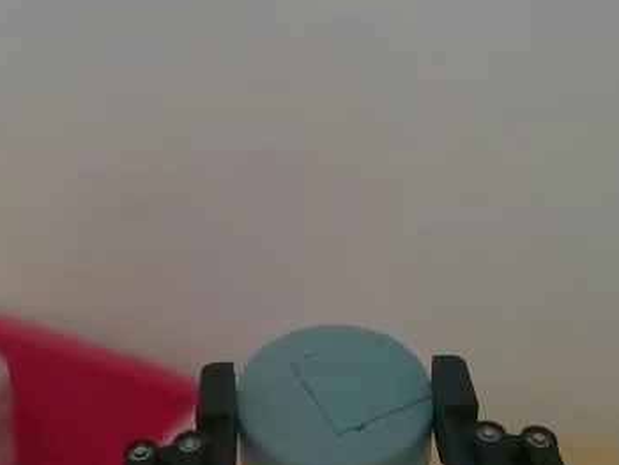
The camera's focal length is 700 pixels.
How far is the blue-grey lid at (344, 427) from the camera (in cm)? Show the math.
Actual size ~ 4.3 cm
Edge pixels: (241, 434), (430, 423)
Size in the image = sqrt((430 - 241)**2 + (434 - 423)**2) = 189 px
Depth = focal length * actual size / size in the image = 700 * 4.3 / 189 = 15.9 cm
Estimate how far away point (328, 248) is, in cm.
39.7
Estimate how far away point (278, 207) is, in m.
0.400
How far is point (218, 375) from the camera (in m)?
0.168
